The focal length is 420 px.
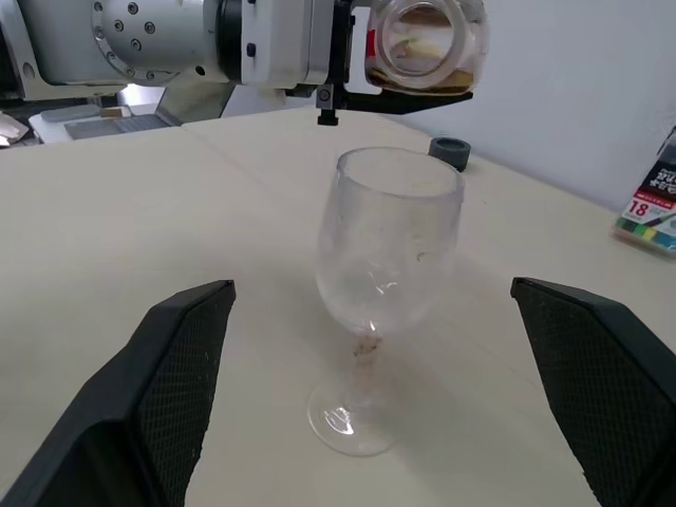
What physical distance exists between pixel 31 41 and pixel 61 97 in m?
0.029

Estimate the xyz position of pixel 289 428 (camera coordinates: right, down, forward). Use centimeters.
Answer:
(-2.8, 11.2, 26.7)

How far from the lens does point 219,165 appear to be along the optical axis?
593 millimetres

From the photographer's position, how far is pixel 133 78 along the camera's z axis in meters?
0.233

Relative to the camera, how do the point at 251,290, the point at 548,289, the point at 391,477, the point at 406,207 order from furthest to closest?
the point at 251,290
the point at 391,477
the point at 406,207
the point at 548,289

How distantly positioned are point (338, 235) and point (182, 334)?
0.402 ft

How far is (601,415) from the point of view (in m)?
0.071

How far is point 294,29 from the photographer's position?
17.7cm

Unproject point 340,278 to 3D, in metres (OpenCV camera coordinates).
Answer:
(0.003, 0.011, 0.197)

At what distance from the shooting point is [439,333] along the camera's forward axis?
351mm

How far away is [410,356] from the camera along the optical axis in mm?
326

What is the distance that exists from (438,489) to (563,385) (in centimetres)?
19.8

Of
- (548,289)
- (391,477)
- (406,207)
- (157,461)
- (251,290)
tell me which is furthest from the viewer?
(251,290)

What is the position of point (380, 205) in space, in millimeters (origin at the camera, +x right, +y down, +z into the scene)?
(19, -20, 169)

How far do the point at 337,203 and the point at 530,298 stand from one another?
0.337ft

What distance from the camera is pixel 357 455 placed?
25.7 cm

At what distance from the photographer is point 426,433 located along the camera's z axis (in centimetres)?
27.4

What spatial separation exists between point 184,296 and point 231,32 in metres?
0.175

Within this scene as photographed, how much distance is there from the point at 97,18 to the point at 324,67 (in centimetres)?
12.6

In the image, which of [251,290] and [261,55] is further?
[251,290]

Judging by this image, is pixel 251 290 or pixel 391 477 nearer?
pixel 391 477

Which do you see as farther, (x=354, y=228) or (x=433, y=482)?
(x=433, y=482)

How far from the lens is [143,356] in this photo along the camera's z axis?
0.065 m
